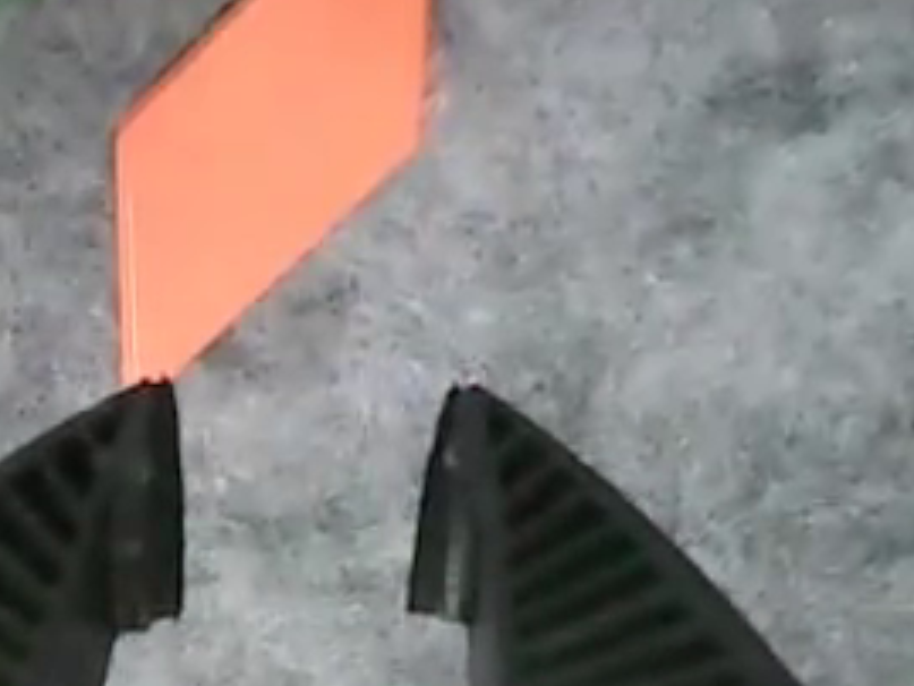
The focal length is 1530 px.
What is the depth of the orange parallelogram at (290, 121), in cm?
17.8
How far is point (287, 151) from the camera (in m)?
0.174
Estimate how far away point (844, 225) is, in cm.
18.0
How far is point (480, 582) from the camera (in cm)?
10.9
